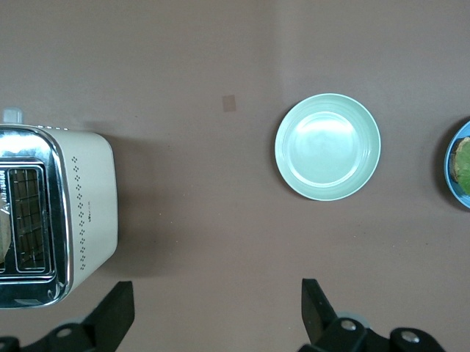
width (the mint-green plate seen at (327,147)) (millimeters) = 196
Euclidean distance the toaster seen at (59,197) to the mint-green plate seen at (327,147) (millimeters) = 447
nearest pick (the toaster seen at (59,197), the blue plate seen at (457,136)) = toaster
measured depth of the mint-green plate seen at (327,147) (millimeters) = 542
